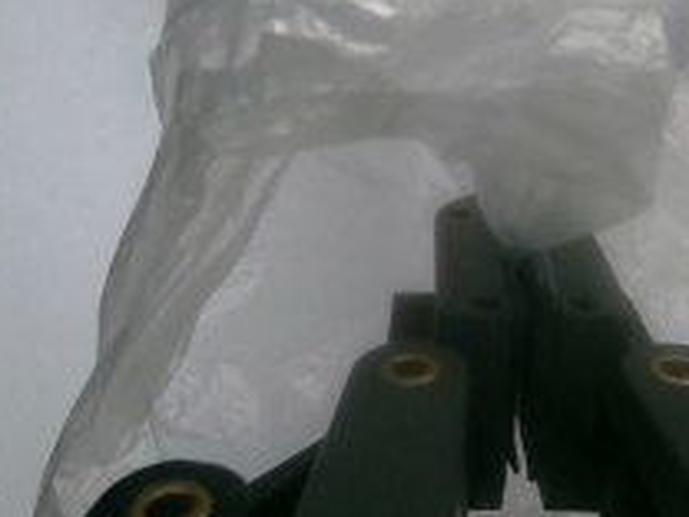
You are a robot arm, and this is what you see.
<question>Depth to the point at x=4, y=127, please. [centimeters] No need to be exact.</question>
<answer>20 centimeters.</answer>
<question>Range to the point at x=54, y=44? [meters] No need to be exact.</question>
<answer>0.22 meters.</answer>
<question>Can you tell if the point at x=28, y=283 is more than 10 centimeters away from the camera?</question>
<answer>Yes.</answer>
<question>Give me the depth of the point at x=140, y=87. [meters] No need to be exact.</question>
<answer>0.21 meters.</answer>
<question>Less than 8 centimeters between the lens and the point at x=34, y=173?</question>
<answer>No.</answer>
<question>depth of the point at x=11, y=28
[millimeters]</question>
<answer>219 millimeters.</answer>
